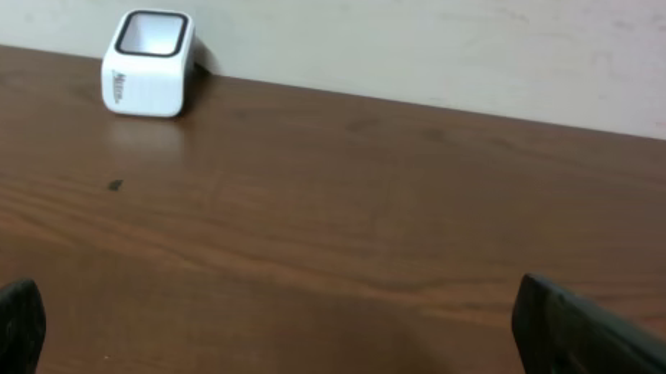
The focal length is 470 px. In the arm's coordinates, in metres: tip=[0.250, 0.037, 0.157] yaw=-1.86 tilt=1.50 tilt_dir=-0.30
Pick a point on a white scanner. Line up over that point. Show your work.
White scanner: pixel (150, 52)
Where the gripper would land: below the picture
Error right in the picture ≈ -0.127 m
Error up in the picture ≈ 0.421 m
Picture right, in the arm's axes = (cos(yaw), sin(yaw)) = (cos(-1.86), sin(-1.86)) = (-0.285, -0.958)
Picture up, in the arm's axes = (-sin(yaw), cos(yaw)) = (0.958, -0.285)
Move = error right × picture right + error up × picture up = -0.127 × (-0.285, -0.958) + 0.421 × (0.958, -0.285) = (0.440, 0.002) m
Goal = tip + move = (0.250, 0.037) + (0.440, 0.002) = (0.690, 0.039) m
Distance to move = √(0.440² + 0.002²) = 0.440 m
Lined up before the move (within 0.02 m)? 0.440 ≥ 0.02, so no
